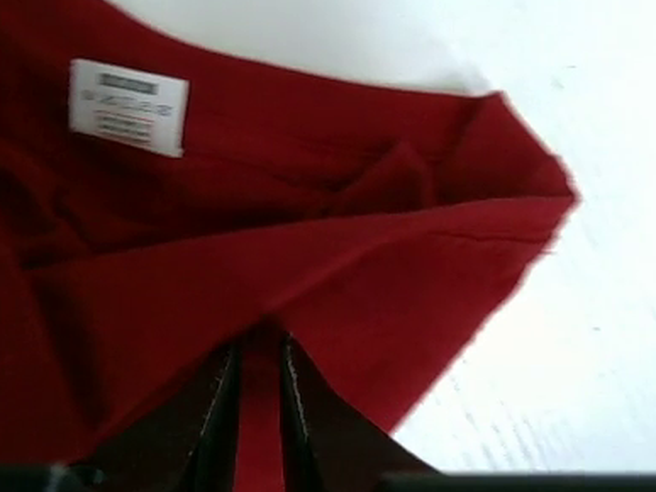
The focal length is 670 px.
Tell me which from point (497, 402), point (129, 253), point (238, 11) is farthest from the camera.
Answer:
point (497, 402)

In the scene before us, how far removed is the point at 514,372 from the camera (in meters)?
0.20

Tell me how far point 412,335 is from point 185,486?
0.11 meters

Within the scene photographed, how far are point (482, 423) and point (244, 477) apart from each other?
8.0 centimetres

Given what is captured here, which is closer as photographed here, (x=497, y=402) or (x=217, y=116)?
(x=217, y=116)

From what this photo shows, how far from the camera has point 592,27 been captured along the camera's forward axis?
19.5cm

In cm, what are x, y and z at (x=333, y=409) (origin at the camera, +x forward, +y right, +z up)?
(10.1, 0.0, -2.5)

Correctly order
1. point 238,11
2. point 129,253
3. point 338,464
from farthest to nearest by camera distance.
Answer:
point 238,11
point 129,253
point 338,464

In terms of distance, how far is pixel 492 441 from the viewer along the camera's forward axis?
0.20 m

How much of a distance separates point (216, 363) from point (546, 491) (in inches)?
3.75

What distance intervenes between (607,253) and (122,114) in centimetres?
14.0

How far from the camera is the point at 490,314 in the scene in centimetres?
17.9

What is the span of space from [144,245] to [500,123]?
9.6cm

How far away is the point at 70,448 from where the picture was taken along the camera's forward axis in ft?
0.47

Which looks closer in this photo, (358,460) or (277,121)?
(358,460)

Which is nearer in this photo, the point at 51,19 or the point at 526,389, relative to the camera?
the point at 51,19

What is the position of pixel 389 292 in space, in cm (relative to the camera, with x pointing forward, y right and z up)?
(16.5, 1.4, -1.1)

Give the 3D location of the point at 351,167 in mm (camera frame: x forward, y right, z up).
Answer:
(171, 5, 20)

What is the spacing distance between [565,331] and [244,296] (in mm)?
103

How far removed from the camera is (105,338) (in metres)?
0.15

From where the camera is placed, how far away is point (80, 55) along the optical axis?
0.16 meters

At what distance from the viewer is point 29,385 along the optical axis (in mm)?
140

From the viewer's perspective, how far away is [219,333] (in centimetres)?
14.8
